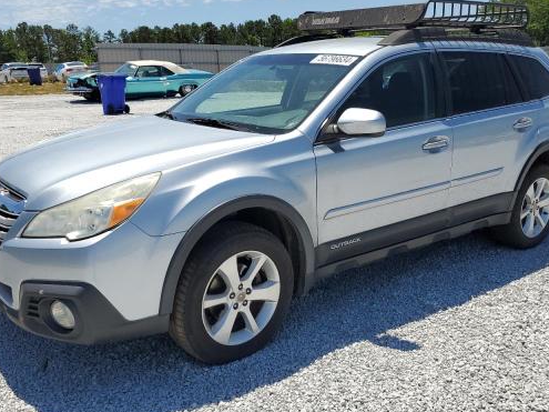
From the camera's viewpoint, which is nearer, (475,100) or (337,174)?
(337,174)

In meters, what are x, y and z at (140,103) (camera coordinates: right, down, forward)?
(-4.98, -3.79, 21.86)

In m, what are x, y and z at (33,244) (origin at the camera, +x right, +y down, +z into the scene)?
(-1.15, 0.18, 2.81)

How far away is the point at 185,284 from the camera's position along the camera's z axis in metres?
2.96

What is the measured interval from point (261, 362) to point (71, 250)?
1.21 meters

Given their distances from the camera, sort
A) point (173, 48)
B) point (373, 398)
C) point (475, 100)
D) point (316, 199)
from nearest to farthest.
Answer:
point (373, 398)
point (316, 199)
point (475, 100)
point (173, 48)

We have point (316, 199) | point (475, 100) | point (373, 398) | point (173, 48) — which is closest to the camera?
point (373, 398)

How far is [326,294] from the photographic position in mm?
4183

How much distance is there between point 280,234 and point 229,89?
145 centimetres

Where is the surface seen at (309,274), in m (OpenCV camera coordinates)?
(0.21, 0.41, 3.49)

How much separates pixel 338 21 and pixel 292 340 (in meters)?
2.68

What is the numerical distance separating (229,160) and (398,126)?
1.34 metres

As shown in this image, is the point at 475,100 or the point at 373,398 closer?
the point at 373,398

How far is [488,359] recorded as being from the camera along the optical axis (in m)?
3.25

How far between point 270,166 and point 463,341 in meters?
1.53

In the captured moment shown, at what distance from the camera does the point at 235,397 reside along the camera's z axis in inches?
115

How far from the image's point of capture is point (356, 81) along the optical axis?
3.68 m

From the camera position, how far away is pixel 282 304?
3365 millimetres

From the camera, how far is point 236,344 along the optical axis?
3214 mm

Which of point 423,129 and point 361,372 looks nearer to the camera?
point 361,372

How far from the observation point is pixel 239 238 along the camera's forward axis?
3.09m

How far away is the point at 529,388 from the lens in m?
2.97

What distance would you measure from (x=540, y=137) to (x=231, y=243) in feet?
9.91
